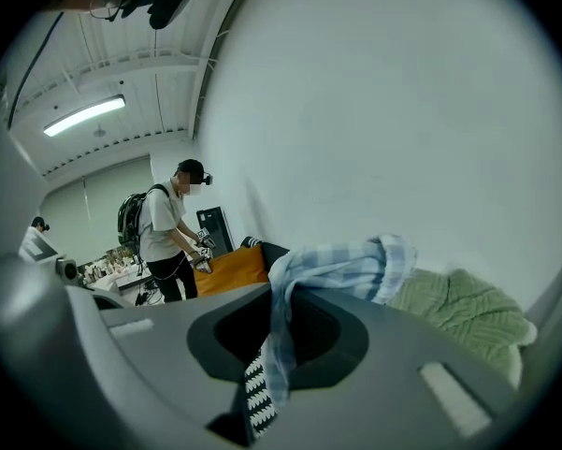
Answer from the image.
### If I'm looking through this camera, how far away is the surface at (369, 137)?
13.3 inches

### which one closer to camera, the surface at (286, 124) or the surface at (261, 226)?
The surface at (286, 124)

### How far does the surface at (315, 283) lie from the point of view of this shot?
3.8 inches

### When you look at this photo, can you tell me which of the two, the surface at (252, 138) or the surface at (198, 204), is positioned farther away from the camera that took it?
The surface at (198, 204)

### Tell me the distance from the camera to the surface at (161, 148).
85.4 inches

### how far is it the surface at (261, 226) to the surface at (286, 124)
30.4 inches

